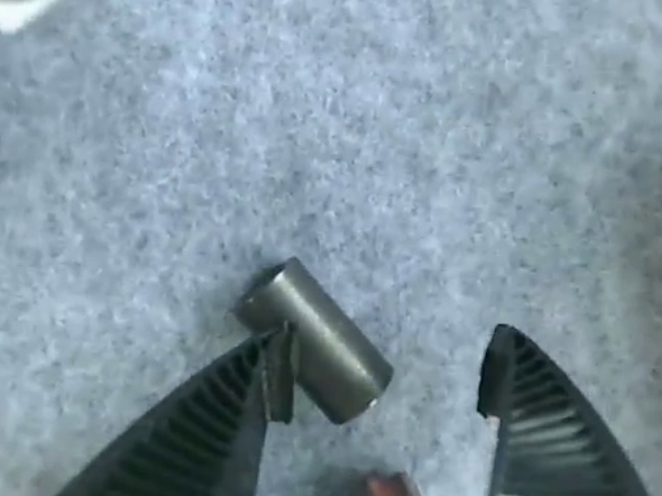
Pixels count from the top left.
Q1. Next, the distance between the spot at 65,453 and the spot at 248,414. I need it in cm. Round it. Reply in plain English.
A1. My estimate is 6 cm.

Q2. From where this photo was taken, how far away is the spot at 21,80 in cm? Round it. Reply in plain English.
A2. 12 cm, roughly.

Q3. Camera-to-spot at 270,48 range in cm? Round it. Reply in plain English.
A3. I'd say 12 cm.

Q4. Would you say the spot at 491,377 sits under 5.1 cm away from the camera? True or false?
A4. False.

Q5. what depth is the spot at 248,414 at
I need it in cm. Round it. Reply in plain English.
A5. Roughly 10 cm from the viewpoint.

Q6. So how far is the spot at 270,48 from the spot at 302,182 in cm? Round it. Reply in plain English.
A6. Estimated: 3 cm.

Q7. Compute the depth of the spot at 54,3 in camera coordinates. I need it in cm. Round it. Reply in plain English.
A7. Maybe 12 cm.

